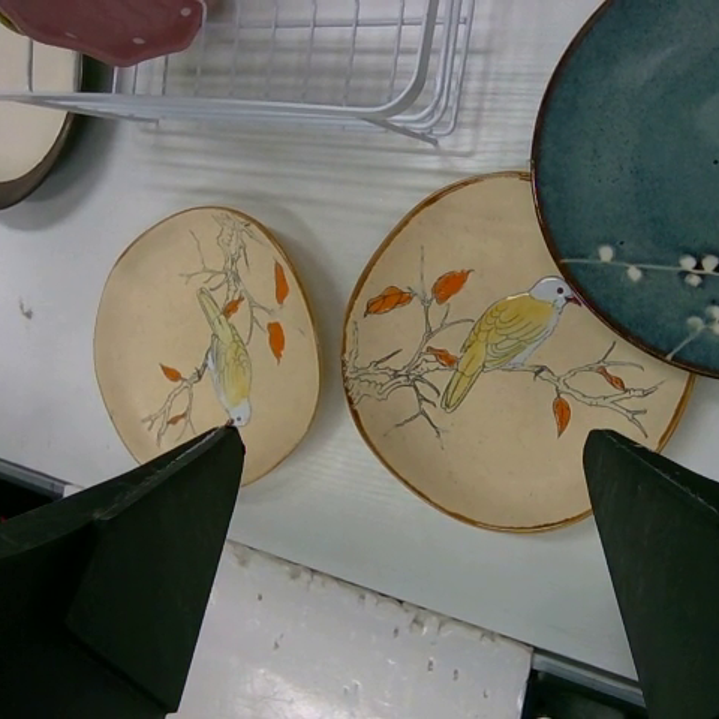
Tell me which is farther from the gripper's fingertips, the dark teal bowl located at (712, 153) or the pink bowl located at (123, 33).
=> pink bowl
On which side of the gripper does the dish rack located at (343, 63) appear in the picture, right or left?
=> left
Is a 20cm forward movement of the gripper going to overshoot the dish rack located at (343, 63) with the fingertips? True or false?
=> False
